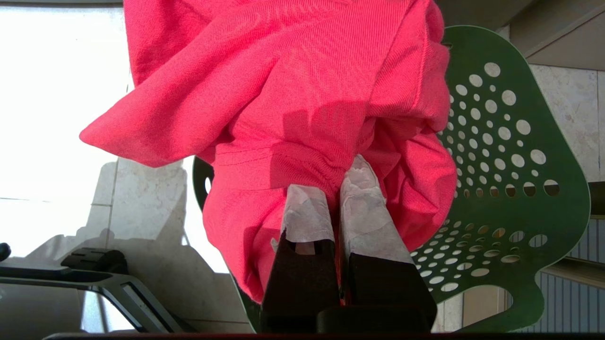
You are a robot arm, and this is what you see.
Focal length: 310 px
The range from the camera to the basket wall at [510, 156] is 408 millimetres.
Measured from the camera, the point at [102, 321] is 342 millimetres away.
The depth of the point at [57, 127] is 595 millimetres.
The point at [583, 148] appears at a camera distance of 667 millimetres.
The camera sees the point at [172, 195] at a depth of 591 millimetres.
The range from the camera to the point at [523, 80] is 347 millimetres.
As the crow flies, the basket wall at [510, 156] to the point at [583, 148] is 427 millimetres.
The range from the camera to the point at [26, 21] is 614 millimetres.
